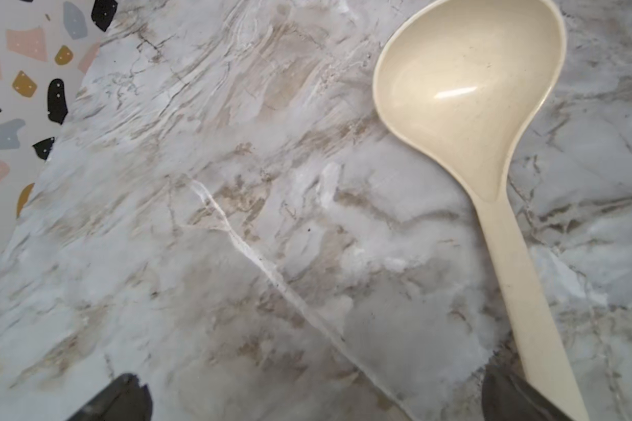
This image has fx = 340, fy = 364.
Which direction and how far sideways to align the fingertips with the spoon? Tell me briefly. Should be 0.090 metres to the right.
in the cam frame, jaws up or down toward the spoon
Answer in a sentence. Move up in the image.
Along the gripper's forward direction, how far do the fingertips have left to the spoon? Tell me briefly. Approximately 0.150 metres.
